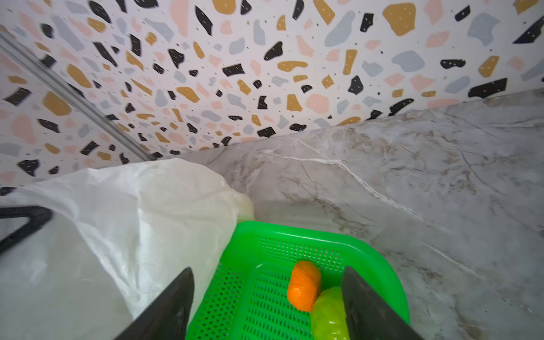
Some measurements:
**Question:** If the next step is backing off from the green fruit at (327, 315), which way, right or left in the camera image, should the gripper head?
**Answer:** left

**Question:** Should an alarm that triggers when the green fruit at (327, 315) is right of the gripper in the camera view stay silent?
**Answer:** no

